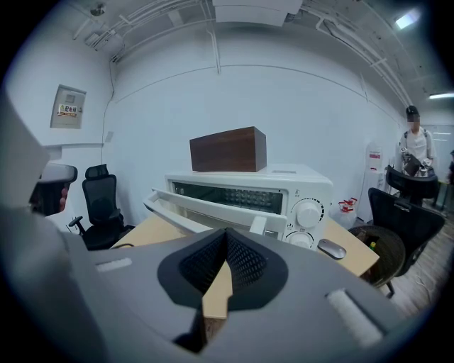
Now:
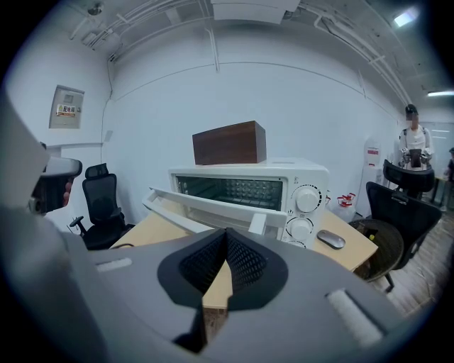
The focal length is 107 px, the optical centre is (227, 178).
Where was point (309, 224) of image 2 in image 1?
[310, 239]
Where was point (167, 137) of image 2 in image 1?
[167, 140]
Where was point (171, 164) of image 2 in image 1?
[168, 169]
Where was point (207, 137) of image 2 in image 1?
[204, 143]
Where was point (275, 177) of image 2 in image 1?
[275, 189]
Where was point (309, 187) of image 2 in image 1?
[311, 201]
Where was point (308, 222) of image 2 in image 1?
[308, 237]
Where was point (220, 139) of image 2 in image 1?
[217, 145]
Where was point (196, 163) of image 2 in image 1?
[193, 169]
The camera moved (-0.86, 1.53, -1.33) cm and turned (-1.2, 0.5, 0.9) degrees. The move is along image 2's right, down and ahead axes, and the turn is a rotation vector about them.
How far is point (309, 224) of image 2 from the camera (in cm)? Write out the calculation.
Match in image 1: (310, 239)
Lens distortion: too large to triangulate
Estimated depth ≈ 16.5 cm
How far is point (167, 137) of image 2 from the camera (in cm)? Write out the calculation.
Match in image 1: (167, 140)
Lens distortion: too large to triangulate
Estimated depth ≈ 109.7 cm
